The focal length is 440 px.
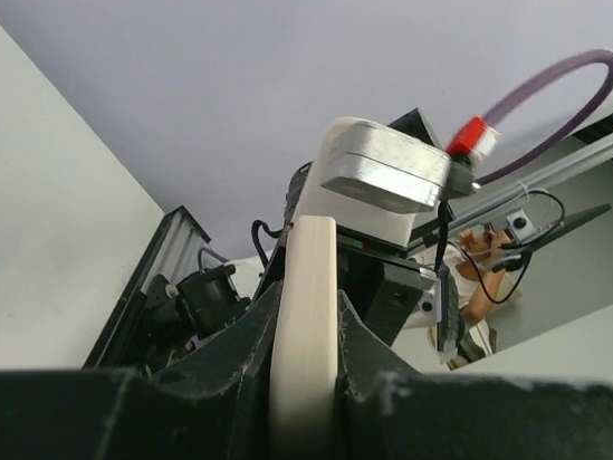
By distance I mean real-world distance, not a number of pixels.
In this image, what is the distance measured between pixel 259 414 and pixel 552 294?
3224mm

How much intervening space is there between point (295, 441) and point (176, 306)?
0.539 metres

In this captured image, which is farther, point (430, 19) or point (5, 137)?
point (430, 19)

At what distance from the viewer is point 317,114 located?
815 millimetres

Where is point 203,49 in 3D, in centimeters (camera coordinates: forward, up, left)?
(73.3, 29.5, 16.8)

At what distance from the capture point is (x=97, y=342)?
0.524 m

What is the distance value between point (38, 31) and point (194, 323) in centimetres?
51.4

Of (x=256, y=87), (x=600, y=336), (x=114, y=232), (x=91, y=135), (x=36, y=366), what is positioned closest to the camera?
(x=36, y=366)

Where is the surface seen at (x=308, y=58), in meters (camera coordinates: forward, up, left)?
(0.764, 0.295, -0.005)

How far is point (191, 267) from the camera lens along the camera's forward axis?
2.625 ft

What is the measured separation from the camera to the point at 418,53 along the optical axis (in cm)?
78.4

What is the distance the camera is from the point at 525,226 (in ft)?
2.711

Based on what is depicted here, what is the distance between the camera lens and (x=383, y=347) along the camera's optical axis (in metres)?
0.091

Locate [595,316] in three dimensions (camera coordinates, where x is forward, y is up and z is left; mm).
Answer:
(2568, -526, -1763)

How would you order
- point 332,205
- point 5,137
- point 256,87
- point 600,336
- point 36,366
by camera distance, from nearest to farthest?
point 332,205, point 36,366, point 5,137, point 256,87, point 600,336

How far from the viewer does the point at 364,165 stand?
0.167 metres

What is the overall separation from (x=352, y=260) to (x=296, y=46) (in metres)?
0.633

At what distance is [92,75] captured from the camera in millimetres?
729

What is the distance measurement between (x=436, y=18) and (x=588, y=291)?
104.28 inches

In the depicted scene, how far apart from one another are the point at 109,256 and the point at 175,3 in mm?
401

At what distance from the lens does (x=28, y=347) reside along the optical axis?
0.442 meters

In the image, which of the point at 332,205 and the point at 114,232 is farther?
the point at 114,232

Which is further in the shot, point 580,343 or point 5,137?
point 580,343
